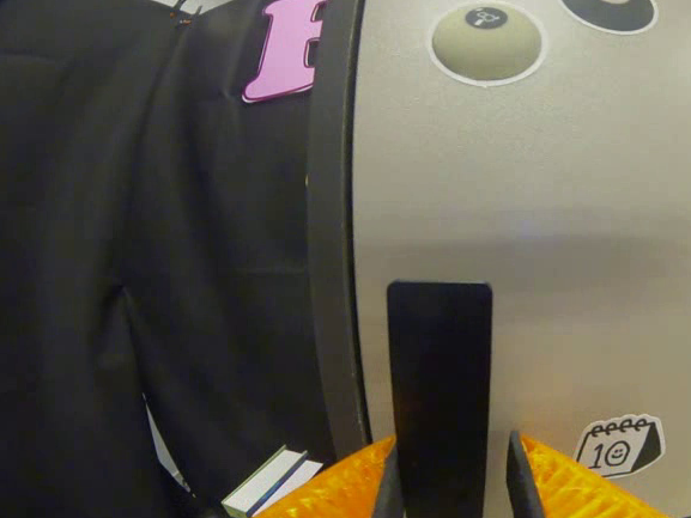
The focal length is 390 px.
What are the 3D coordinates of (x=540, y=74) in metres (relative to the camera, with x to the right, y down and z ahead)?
(0.061, -0.075, 0.109)

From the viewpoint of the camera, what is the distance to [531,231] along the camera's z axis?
4.52 inches

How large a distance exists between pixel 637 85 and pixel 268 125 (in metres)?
0.68

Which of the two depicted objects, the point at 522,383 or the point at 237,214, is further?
the point at 237,214

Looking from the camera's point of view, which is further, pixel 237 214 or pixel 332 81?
pixel 237 214

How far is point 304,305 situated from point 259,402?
0.838ft

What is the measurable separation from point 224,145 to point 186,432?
71.8 cm

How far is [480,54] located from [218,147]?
2.317 ft

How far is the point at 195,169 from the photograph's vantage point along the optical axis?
29.45 inches

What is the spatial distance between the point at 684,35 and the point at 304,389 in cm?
74.1

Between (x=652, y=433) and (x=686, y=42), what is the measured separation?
18.7 cm

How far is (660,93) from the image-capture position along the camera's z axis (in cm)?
9.4

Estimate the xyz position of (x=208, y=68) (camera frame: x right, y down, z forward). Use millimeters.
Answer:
(-342, -476, 747)

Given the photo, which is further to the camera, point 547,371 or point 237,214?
point 237,214

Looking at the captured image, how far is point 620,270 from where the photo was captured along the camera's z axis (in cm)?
10.6

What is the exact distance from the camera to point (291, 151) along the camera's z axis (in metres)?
0.68

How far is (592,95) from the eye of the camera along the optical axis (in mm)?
104

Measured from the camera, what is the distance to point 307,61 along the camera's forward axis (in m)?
0.67

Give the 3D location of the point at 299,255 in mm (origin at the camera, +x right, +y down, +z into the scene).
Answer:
(-80, -8, 678)

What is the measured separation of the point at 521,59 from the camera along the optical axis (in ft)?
0.36

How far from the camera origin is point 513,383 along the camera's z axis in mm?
121
